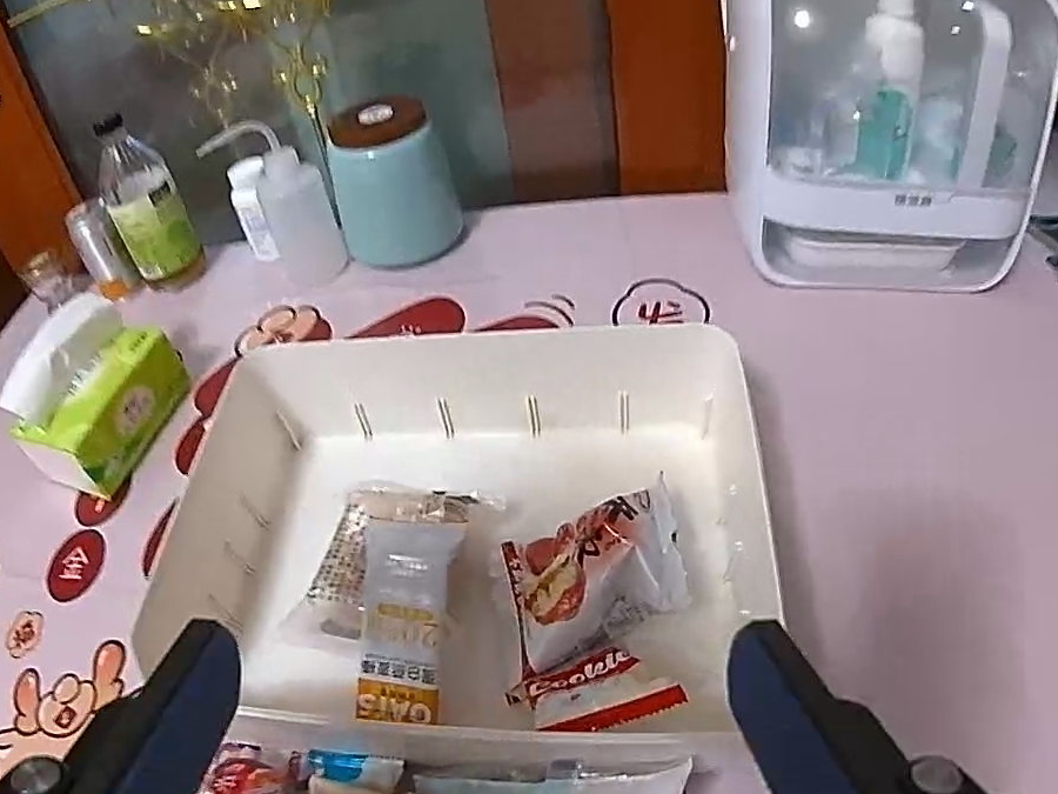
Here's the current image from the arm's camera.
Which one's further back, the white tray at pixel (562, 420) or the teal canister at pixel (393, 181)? The teal canister.
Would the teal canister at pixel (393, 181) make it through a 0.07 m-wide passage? No.
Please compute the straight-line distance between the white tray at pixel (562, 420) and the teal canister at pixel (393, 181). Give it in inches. 10 in.
